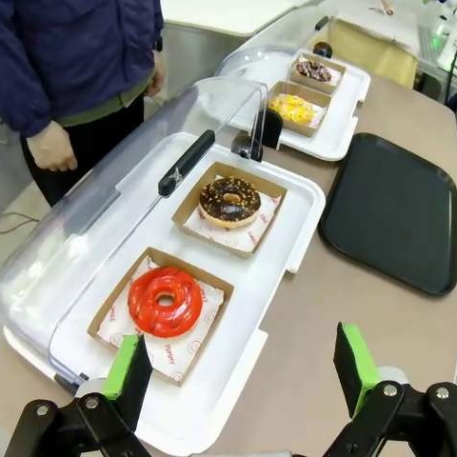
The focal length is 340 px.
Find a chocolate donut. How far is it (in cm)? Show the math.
Pixel: (230, 202)
Edge pixels: (201, 207), (259, 197)
Apparent size = sqrt((259 - 201)^2 + (207 - 197)^2) = 59 px
Actual size ≈ 9.2 cm
Depth = focal length * actual size / apparent size = 340 * 9.2 / 59 = 53.0 cm
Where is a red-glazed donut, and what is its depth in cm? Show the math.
Pixel: (156, 319)
Edge pixels: (129, 302), (202, 302)
Apparent size = 202 - 129 = 73 px
Actual size ≈ 9.1 cm
Depth = focal length * actual size / apparent size = 340 * 9.1 / 73 = 42.4 cm
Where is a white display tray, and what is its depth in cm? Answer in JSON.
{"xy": [327, 145], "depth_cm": 65.2}
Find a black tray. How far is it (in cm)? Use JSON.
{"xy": [389, 218], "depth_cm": 56.5}
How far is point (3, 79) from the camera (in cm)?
42.2
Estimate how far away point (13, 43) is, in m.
0.403
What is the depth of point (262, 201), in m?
0.555
